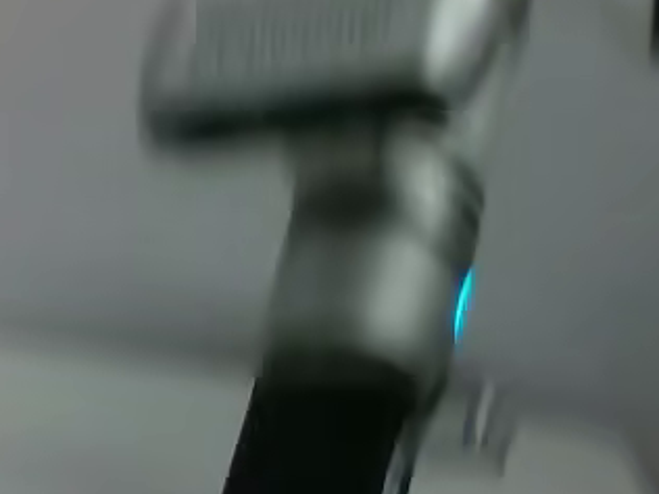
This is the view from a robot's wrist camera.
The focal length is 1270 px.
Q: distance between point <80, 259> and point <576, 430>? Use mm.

About 395 millimetres.

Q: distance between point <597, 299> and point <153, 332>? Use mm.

About 327 millimetres.

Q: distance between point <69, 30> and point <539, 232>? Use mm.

About 359 millimetres.

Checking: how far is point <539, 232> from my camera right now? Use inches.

It's roughly 36 inches from the lens.

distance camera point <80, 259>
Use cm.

It's about 95 centimetres away.

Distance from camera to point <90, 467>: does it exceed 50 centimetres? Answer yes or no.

yes

